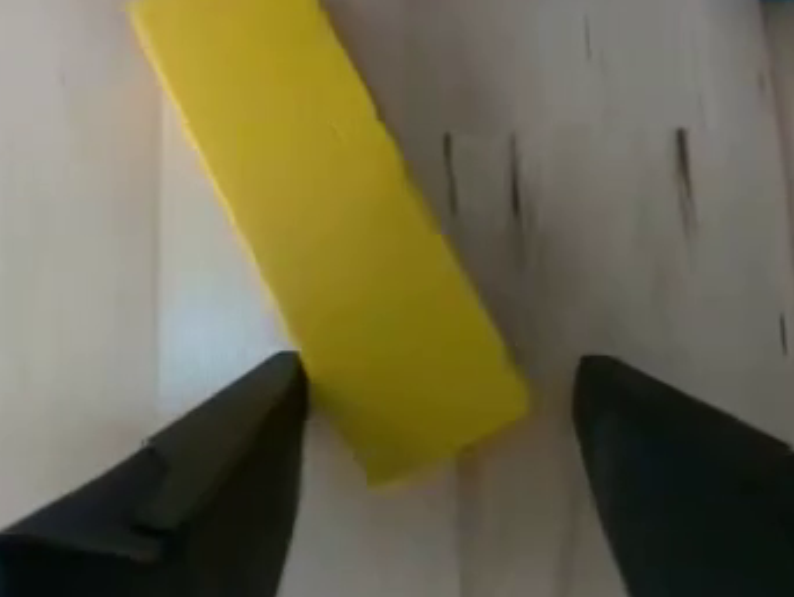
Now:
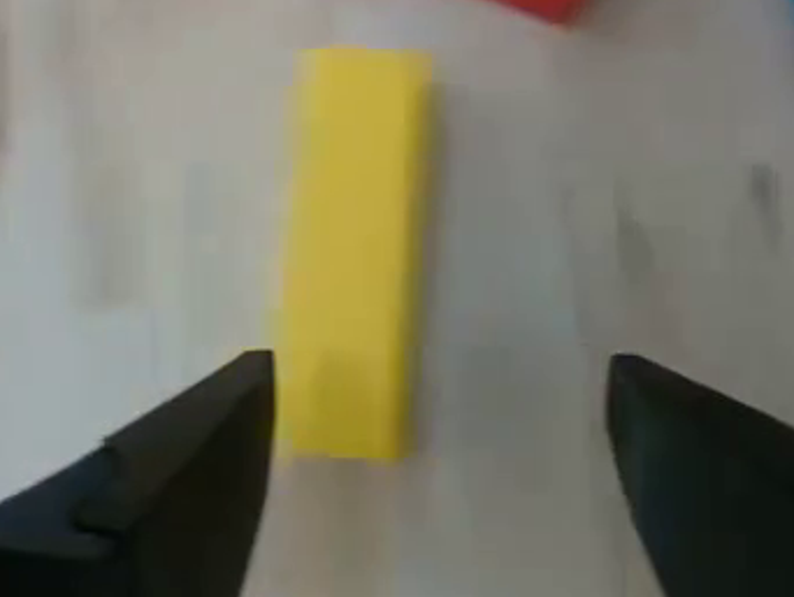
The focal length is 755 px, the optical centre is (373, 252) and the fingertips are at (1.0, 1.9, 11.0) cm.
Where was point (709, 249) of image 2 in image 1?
[616, 219]
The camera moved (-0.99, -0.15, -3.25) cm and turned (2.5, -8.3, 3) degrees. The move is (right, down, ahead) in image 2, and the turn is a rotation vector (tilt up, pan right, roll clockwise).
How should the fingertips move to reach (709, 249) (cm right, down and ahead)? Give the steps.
In image 1: (616, 219)
Lens distortion: small
Without the rotation = (616, 219) rotated by (-2.5, 8.3, -3) degrees = (742, 235)
Disparity in x = 742 - 709 = 33 px
Pixels from centre = 742 - 373 = 369 px
Depth = (focal length · move right - pixels from centre · move ahead) / disparity = (755 · (-0.99) - 369 · (-3.25)) / 33 = (-747.45 - (-1199.25)) / 33 = 451.8 / 33 = 13.7 cm
Right of the camera = (x - centre x) · depth / focal length = (709 - 373) · 13.7 / 755 = 6.1 cm
Down from the camera = (y - centre y) · depth / focal length = (249 - 252) · 13.7 / 755 = -0.1 cm
From the fingertips = (right, down, depth) - fingertips = (6.1, -0.1, 13.7) - (1.0, 1.9, 11.0) = (5.1, -2.0, 2.7) cm
Would closing now pinch that exact spot? no
